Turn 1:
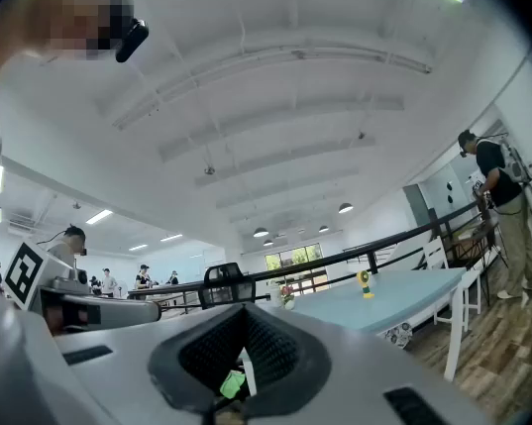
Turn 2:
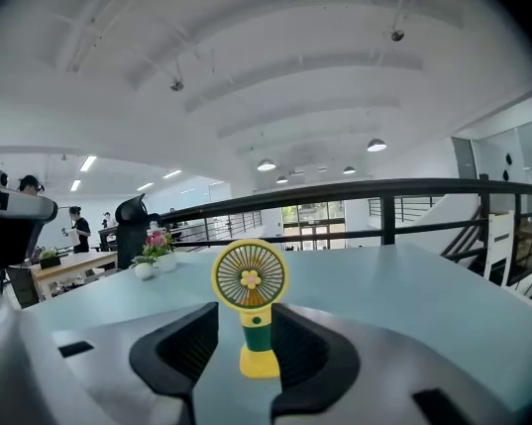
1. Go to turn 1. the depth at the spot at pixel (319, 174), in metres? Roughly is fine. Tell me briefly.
Roughly 5.2m.
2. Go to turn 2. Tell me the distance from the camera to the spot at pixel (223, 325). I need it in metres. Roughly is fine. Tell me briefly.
Roughly 0.2m from the viewpoint.
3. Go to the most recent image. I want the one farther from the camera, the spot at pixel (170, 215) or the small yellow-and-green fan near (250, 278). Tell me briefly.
Farther: the spot at pixel (170, 215)
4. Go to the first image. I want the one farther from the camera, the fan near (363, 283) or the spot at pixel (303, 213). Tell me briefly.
It's the spot at pixel (303, 213).
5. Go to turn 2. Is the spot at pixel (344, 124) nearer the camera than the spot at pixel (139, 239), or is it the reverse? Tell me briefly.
The spot at pixel (139, 239), it seems.
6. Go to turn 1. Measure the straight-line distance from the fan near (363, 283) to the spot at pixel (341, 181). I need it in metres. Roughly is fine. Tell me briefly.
About 5.6m apart.
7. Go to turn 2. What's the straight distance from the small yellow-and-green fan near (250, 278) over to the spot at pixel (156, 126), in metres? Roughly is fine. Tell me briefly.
Approximately 3.9m.
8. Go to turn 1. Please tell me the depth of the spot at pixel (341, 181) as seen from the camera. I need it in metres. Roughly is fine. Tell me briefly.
5.5m, roughly.
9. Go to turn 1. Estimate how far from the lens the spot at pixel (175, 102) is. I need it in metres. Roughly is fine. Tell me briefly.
Around 1.8m.
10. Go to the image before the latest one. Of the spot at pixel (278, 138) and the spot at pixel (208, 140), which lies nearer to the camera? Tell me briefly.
The spot at pixel (208, 140) is nearer the lens.
